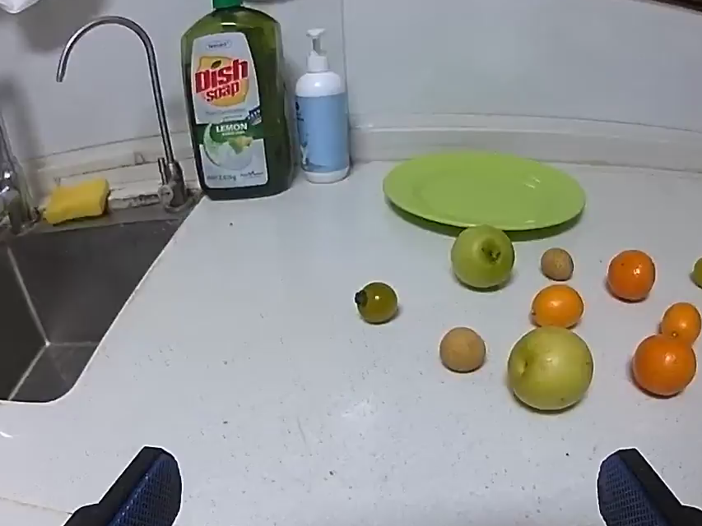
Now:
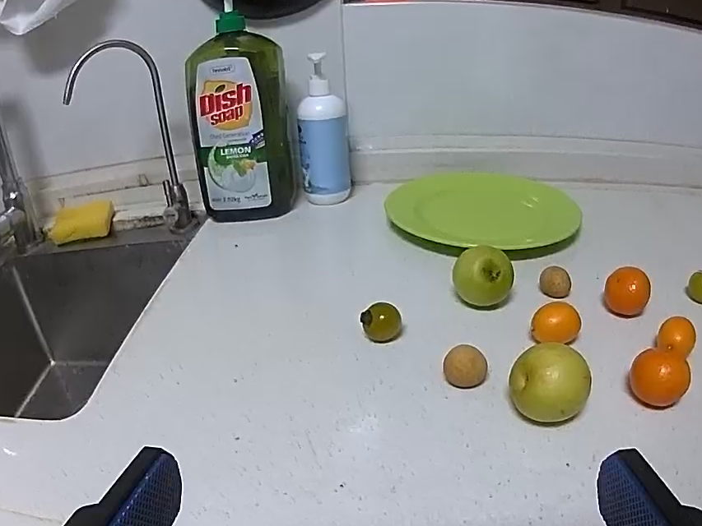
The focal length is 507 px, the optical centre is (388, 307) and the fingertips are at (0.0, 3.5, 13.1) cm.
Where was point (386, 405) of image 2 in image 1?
[380, 390]
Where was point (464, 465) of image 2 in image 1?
[460, 454]
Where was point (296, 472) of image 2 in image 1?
[285, 458]
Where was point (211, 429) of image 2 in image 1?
[199, 413]
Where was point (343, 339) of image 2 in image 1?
[337, 320]
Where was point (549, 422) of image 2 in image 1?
[548, 409]
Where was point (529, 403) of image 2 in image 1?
[528, 390]
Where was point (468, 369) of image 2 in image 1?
[465, 353]
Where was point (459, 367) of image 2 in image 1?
[457, 351]
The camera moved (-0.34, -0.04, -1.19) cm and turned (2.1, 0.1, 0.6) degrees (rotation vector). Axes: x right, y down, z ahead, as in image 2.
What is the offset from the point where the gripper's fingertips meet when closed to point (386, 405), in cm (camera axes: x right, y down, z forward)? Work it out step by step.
In image 1: (380, 390)
Lens distortion: small
Corrected for the turn = (380, 390) rotated by (-2.1, -0.1, -0.6) degrees = (380, 409)
Disparity in x = 380 − 386 = -6 px, too small to triangulate
Depth ≈ 32.3 cm
Right of the camera = (x − centre x) × depth ÷ focal length = (386 − 388) × 32.3 ÷ 507 = -0.1 cm
Down from the camera = (y − centre y) × depth ÷ focal length = (405 − 307) × 32.3 ÷ 507 = 6.2 cm
Offset = (right, down, depth) − fingertips = (-0.1, 6.2, 32.3) − (0.0, 3.5, 13.1) = (-0.1, 2.7, 19.2) cm
If I closed now, would that point be between the fingertips? no
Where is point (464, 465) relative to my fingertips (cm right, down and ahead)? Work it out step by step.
In image 1: (460, 454)
Lens distortion: small
Corrected for the turn = (460, 454) rotated by (-2.1, -0.1, -0.6) degrees = (462, 474)
Disparity in y = 474 − 465 = 9 px, too small to triangulate
Depth ≈ 27.8 cm
Right of the camera ≈ 4.4 cm
Down from the camera ≈ 9.0 cm
Offset = (right, down, depth) − fingertips = (4.4, 9.0, 27.8) − (0.0, 3.5, 13.1) = (4.4, 5.5, 14.7) cm
If I closed now, would that point be between the fingertips? no
